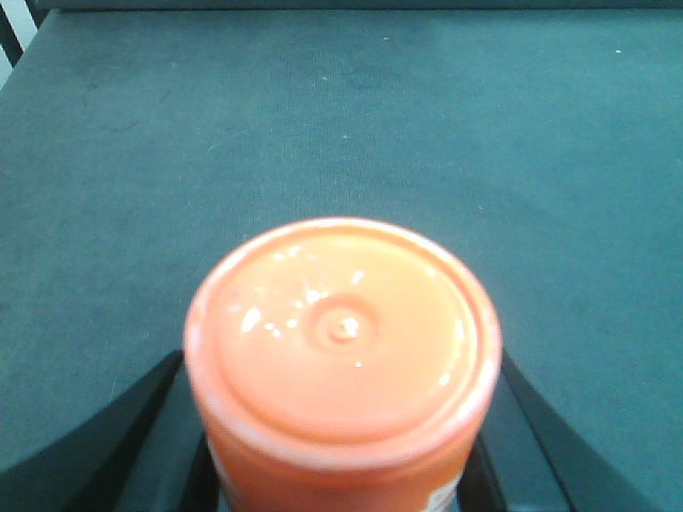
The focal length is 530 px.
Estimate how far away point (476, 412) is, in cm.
7.7
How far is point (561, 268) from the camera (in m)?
0.488
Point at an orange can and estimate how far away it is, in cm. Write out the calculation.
Location: (343, 338)
Edges: (187, 364), (498, 364)
Apparent size = 498 - 187 = 311 px
Physical size ≈ 4.8 cm
Distance from the camera = focal length · physical size / apparent size = 530 · 4.8 / 311 = 8.2 cm
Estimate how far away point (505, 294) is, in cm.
47.0
